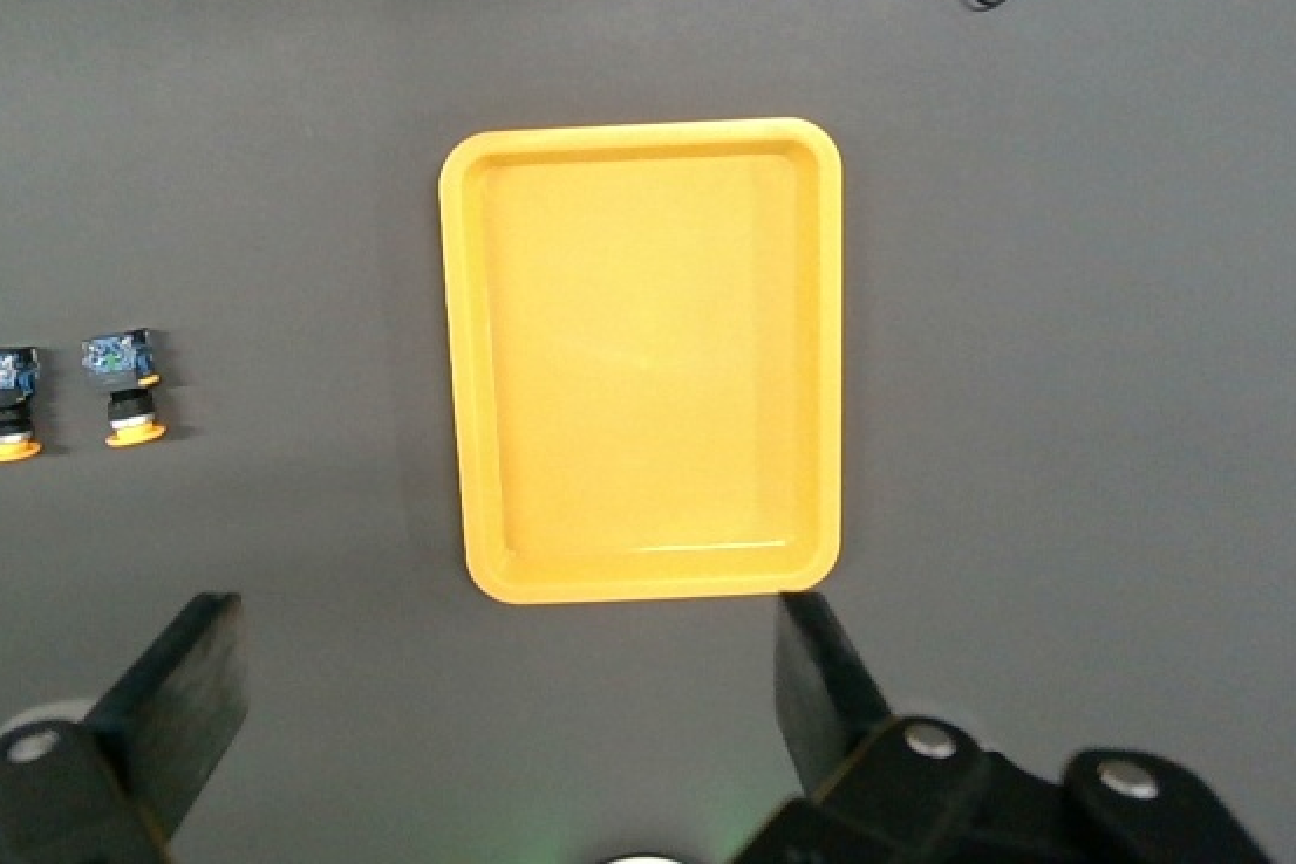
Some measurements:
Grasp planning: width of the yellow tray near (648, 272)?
Around 26.6 centimetres
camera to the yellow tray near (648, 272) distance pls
Around 63.7 centimetres
